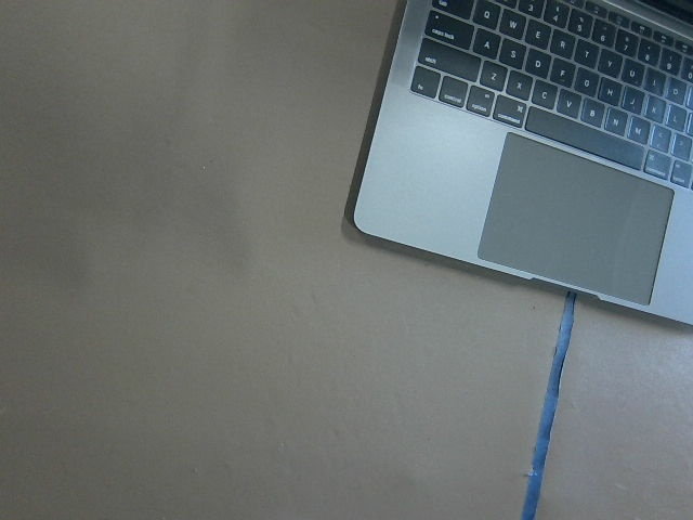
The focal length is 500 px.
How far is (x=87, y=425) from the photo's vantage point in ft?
0.925

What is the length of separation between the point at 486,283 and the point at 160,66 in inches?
9.48

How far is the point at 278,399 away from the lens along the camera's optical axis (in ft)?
1.002

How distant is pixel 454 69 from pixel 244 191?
0.507 ft

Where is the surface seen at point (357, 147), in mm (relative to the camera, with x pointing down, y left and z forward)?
(-72, -7, 315)

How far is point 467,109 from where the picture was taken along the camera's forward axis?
0.326 meters

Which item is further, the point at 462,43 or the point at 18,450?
the point at 462,43

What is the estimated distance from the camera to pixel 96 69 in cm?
28.2

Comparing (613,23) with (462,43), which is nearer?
(462,43)

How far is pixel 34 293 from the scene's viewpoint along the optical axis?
0.904 feet

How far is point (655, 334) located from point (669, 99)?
0.169 meters

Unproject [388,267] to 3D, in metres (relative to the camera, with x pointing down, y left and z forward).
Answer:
(0.003, -0.026, 0.320)

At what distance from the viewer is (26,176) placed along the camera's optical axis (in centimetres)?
27.4

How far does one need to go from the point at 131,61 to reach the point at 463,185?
21.2 centimetres

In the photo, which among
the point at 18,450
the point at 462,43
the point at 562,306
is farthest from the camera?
the point at 562,306

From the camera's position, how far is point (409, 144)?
0.317 meters

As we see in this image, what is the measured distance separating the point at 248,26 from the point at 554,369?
0.298 m

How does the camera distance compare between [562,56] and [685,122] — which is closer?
[562,56]

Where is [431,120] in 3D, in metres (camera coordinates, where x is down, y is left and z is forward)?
(-0.090, -0.054, 0.320)

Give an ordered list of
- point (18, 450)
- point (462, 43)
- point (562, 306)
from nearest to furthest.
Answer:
1. point (18, 450)
2. point (462, 43)
3. point (562, 306)

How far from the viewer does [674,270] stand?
0.361 m

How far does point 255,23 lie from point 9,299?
21.0 cm

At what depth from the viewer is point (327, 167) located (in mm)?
311
